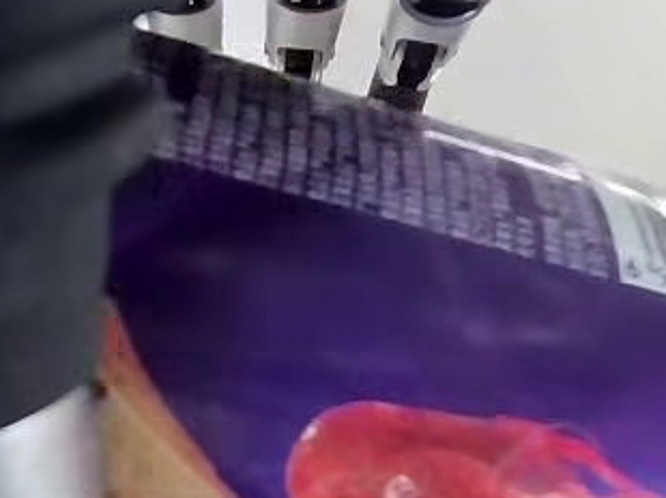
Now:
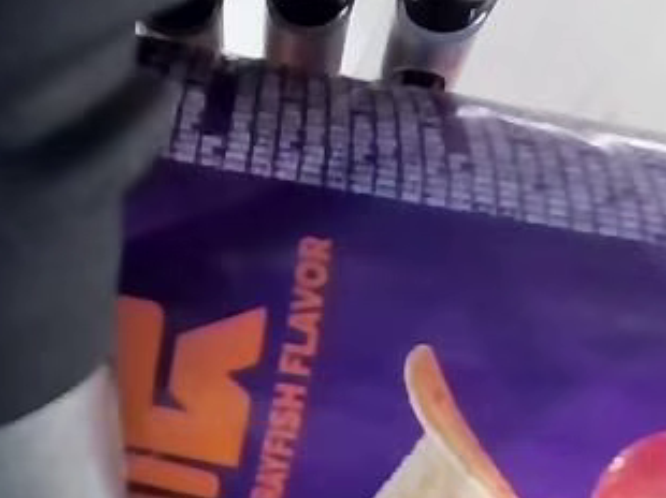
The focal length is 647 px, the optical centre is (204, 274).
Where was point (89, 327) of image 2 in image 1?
on the gripper
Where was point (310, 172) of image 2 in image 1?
moved
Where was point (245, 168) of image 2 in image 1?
moved
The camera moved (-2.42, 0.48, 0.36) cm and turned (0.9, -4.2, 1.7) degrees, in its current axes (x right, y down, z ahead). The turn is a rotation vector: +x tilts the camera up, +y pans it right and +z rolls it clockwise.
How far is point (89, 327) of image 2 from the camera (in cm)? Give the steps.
Match in image 1: it moves with the camera, so can't triangulate
Estimated depth ≈ 6.0 cm
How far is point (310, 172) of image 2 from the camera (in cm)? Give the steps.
Match in image 1: it moved, so can't triangulate
Estimated depth ≈ 8.6 cm
